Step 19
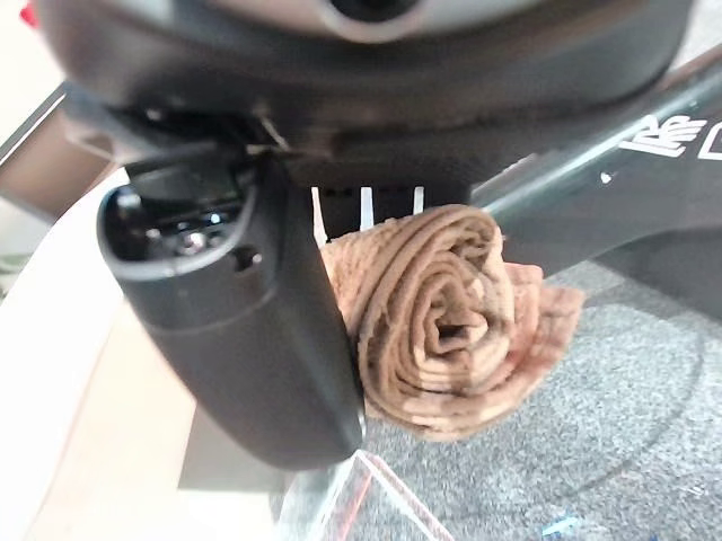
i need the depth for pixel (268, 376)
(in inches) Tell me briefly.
Approximately 2.7in.

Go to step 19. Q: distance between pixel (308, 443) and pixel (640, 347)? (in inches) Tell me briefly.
About 19.1in, straight-line.

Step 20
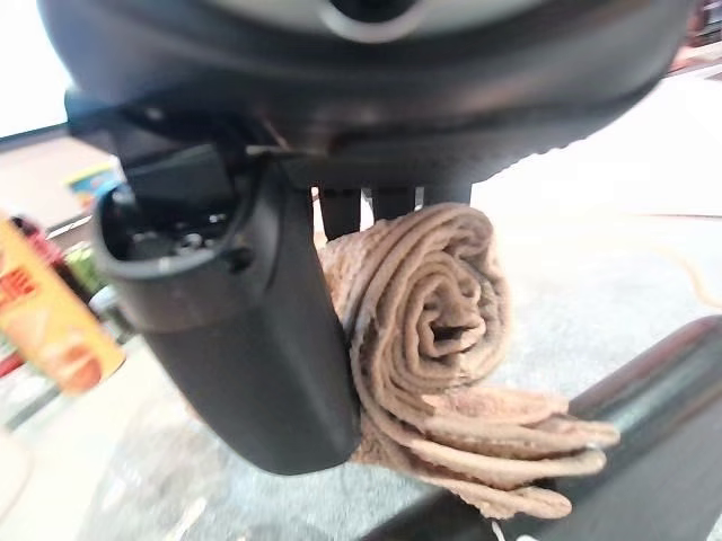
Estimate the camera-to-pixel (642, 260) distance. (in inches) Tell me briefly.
It's roughly 9.6in from the lens.

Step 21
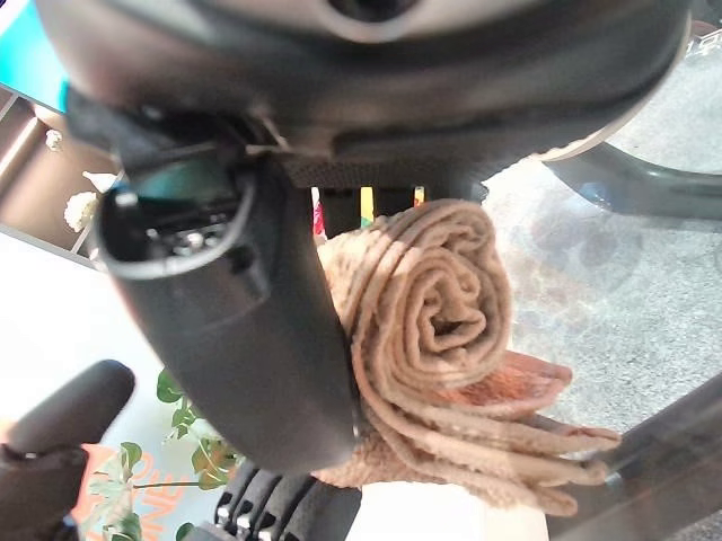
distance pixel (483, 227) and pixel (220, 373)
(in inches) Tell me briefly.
They're about 2.6in apart.

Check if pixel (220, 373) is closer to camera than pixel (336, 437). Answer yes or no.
yes

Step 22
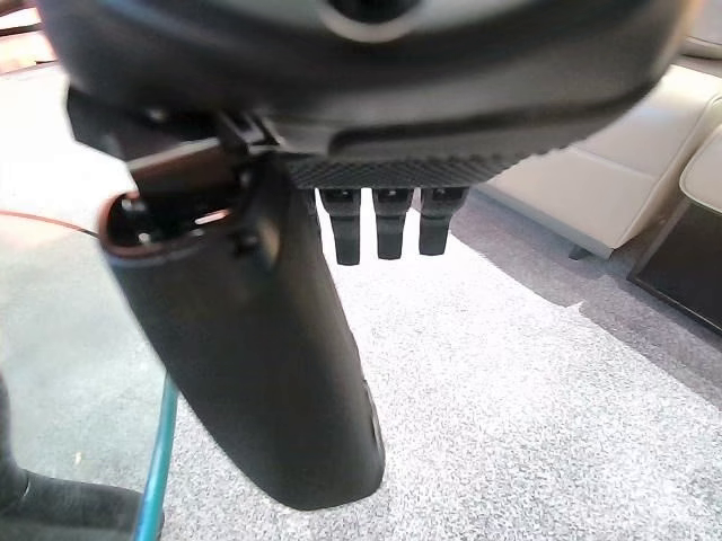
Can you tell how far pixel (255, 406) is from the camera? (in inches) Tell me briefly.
3.0in or so.

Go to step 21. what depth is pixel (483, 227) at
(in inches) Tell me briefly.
The depth is 3.2in.

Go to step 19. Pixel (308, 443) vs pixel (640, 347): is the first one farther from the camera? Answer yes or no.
no

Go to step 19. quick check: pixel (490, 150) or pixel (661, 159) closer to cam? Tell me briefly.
Pixel (490, 150) is the nearer one.

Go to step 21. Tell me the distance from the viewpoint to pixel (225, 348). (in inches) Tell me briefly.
It's roughly 2.5in from the lens.

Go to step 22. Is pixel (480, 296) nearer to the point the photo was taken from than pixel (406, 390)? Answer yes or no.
no

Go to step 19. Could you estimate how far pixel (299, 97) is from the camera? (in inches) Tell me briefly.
It's 1.9in away.

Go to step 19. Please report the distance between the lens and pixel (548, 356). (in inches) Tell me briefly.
It's about 3.4in away.

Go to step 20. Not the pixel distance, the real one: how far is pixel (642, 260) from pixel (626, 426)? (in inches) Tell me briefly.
approx 6.1in

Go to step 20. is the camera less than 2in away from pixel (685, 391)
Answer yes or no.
no

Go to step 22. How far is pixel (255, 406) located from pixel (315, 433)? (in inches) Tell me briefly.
Best guess: 0.7in.

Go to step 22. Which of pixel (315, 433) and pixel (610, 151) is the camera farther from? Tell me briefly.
Pixel (610, 151), I'd say.

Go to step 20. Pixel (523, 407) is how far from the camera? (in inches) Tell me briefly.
Close to 4.0in.

